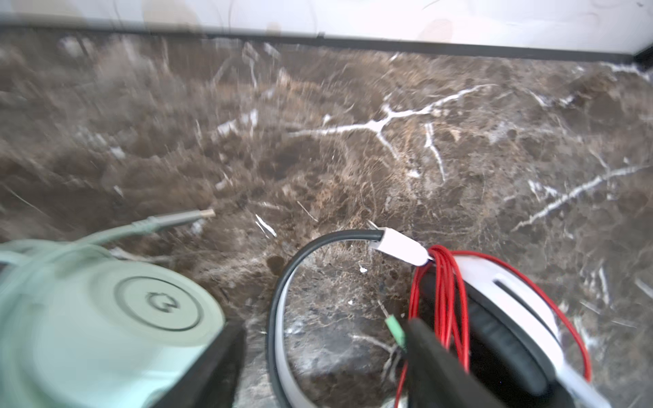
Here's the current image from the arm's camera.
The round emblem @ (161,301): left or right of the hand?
For the round emblem @ (161,301), it's left.
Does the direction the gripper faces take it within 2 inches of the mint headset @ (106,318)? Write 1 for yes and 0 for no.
0
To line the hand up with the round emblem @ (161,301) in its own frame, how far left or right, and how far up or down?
It's 3.8 inches left and 0.9 inches down.
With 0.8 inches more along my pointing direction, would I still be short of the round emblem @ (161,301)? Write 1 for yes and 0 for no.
1
